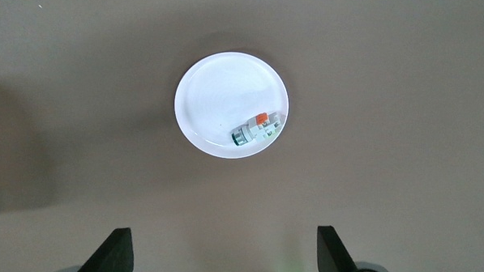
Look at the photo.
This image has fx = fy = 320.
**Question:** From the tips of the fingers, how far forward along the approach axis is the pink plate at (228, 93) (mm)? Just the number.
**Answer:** 360

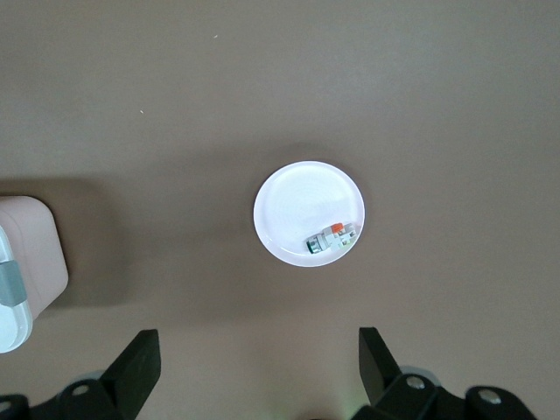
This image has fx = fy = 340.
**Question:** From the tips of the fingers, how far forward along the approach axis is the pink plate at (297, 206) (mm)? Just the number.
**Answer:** 416

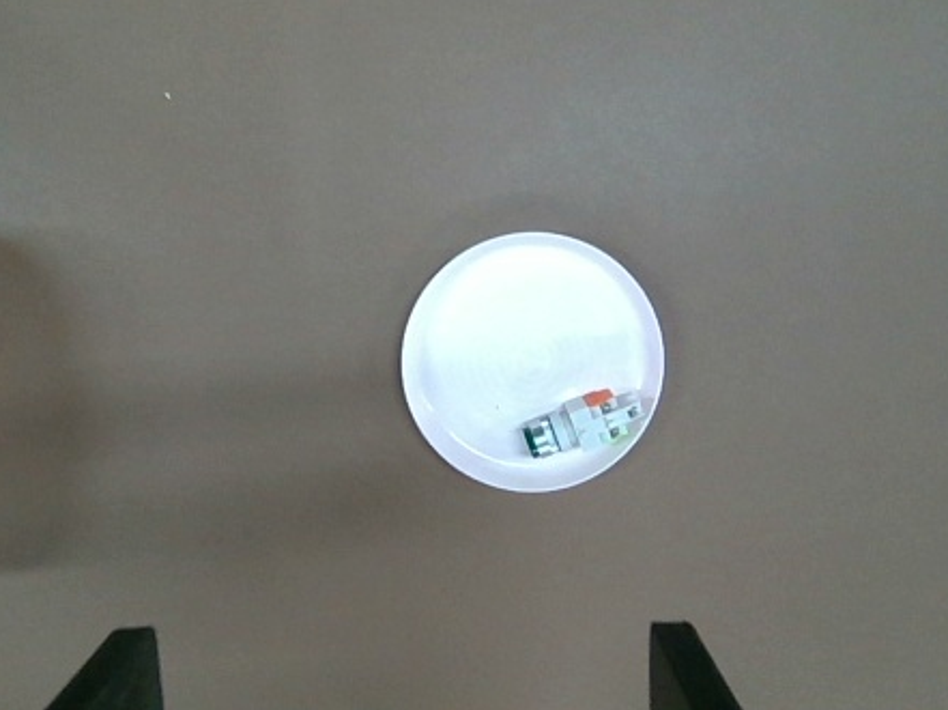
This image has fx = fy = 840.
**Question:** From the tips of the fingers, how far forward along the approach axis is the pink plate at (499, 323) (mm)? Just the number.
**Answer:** 437

